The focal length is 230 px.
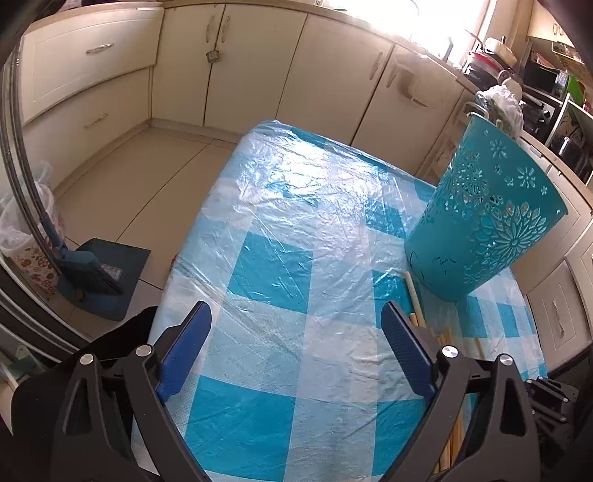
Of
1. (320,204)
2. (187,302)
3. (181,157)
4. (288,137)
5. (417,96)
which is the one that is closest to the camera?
(187,302)

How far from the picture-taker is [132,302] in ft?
1.546

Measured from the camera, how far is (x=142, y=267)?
0.537 m

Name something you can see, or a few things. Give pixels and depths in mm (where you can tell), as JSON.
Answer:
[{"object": "teal basket", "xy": [481, 222], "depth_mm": 131}, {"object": "cabinets", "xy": [259, 70], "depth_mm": 771}, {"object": "window", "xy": [437, 22]}, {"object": "wrinkled plastic table cover", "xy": [296, 193], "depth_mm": 226}]

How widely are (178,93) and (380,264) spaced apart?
3.998 feet

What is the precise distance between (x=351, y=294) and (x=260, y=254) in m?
0.075

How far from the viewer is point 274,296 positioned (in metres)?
0.148

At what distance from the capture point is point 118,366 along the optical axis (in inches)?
2.08

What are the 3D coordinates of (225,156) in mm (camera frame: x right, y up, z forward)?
(-324, 398, 989)

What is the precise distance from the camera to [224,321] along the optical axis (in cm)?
12.6

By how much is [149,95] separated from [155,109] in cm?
9.7

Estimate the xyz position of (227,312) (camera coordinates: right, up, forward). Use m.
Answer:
(-0.041, -0.044, 0.130)

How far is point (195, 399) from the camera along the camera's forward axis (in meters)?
0.090

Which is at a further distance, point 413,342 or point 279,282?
point 279,282

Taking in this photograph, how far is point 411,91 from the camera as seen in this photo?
2.095 feet

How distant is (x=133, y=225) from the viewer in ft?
2.027

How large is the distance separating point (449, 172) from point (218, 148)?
1.083 meters

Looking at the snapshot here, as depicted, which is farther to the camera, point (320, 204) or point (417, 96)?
point (417, 96)
